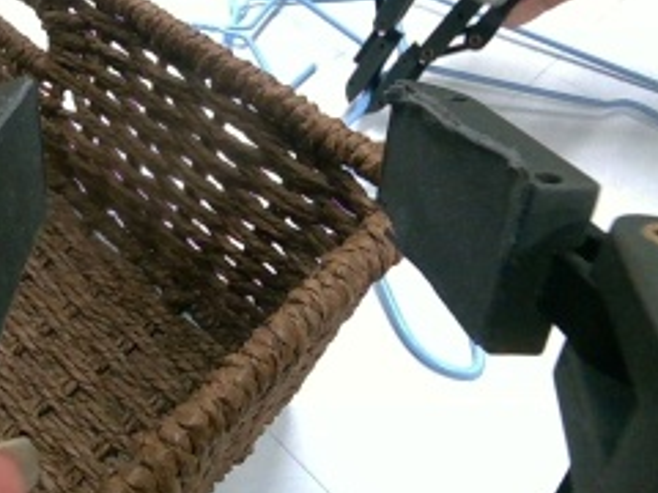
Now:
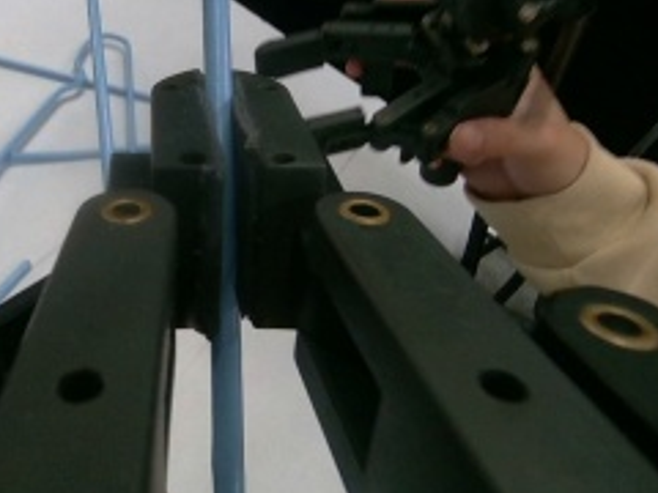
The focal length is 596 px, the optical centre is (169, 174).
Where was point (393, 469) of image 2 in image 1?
on the gripper
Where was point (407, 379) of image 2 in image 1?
on the gripper
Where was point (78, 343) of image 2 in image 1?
on the gripper
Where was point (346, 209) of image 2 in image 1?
on the gripper
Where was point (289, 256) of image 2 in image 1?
on the gripper
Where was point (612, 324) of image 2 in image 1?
on the gripper
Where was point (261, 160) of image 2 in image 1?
on the gripper
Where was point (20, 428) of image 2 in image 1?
on the gripper
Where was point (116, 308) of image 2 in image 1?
on the gripper
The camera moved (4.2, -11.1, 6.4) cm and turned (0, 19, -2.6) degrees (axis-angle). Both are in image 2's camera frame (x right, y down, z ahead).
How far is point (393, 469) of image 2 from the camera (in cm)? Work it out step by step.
Match in image 1: it moves with the camera, so can't triangulate
Depth ≈ 5.9 cm
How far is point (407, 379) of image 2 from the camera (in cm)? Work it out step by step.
Match in image 1: it moves with the camera, so can't triangulate
Depth ≈ 5.6 cm
